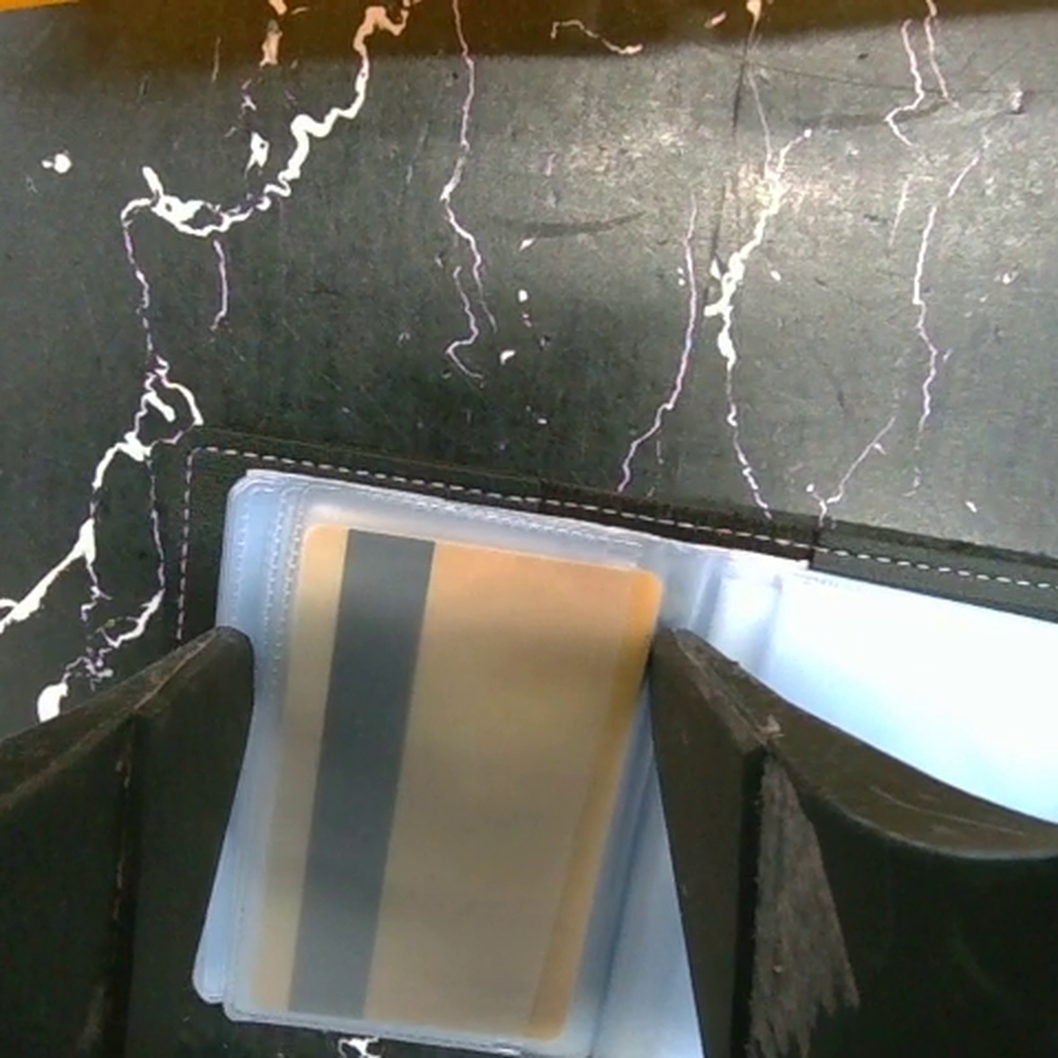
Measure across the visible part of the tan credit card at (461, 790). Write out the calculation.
Actual size ≈ 5.5 cm
Opposite edges: (280, 763), (613, 813)
Size in the image = √((613 - 280)² + (813 - 763)²) = 337 px
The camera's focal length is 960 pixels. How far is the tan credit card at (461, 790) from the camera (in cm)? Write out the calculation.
Depth = focal length · actual size / size in the image = 960 · 5.5 / 337 = 15.7 cm
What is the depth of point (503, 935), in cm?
16.1
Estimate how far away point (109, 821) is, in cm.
9.2
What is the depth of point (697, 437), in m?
0.15
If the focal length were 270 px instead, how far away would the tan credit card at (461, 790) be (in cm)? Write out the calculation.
Depth = focal length · actual size / size in the image = 270 · 5.5 / 337 = 4.4 cm
